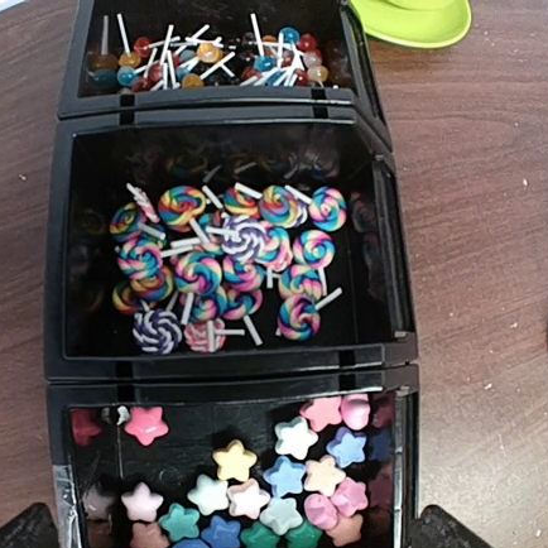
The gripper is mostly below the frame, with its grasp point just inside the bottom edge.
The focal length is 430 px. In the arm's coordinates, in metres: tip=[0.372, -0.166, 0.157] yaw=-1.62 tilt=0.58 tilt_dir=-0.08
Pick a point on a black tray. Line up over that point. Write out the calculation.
Black tray: at (235, 419)
Going straight down, the gripper lands at: (230, 450)
Gap right in the image ≈ 0.003 m
Gap up in the image ≈ 0.015 m
Image right, in the arm's axes = (cos(yaw), sin(yaw)) = (cos(-1.62), sin(-1.62)) = (-0.049, -0.999)
Image up, in the arm's axes = (-sin(yaw), cos(yaw)) = (0.999, -0.049)
Move = gap right × image right + gap up × image up = 0.003 × (-0.049, -0.999) + 0.015 × (0.999, -0.049) = (0.015, -0.004) m
Target = tip + move = (0.372, -0.166) + (0.015, -0.004) = (0.387, -0.170) m
Distance to move = √(0.015² + (-0.004)²) = 0.016 m
Lined up to begin with (within 0.02 m)? 0.016 < 0.02, so yes
